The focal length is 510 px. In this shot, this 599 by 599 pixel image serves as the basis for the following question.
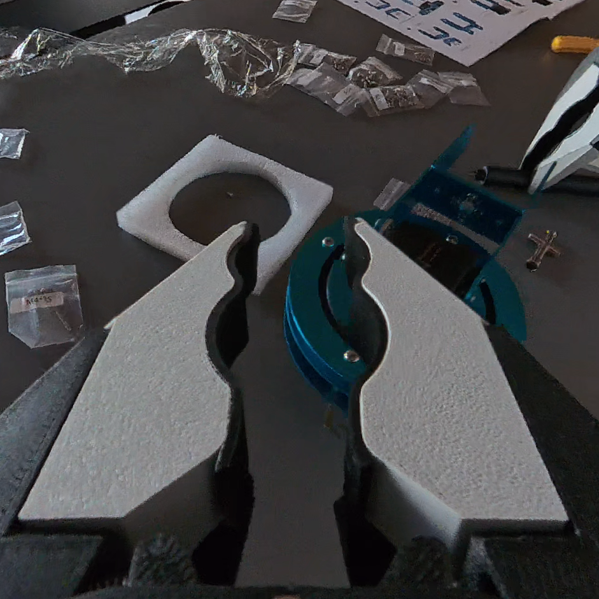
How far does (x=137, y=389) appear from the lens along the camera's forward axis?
0.274 feet

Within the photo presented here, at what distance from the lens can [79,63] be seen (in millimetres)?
483

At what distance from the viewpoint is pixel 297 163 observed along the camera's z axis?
42.8 centimetres

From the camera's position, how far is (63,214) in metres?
0.369

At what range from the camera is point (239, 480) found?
0.266m

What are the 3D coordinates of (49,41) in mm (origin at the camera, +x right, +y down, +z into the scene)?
(-235, -246, 472)

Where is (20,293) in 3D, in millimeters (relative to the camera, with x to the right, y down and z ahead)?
(-173, -6, 321)

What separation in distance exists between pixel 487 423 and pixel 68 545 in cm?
5.8

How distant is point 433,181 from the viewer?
0.279 metres

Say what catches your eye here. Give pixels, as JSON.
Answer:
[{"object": "blue metal assembly", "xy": [447, 223]}]

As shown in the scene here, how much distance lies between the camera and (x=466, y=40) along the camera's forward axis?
59.3cm

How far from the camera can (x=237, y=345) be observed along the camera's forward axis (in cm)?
10.8
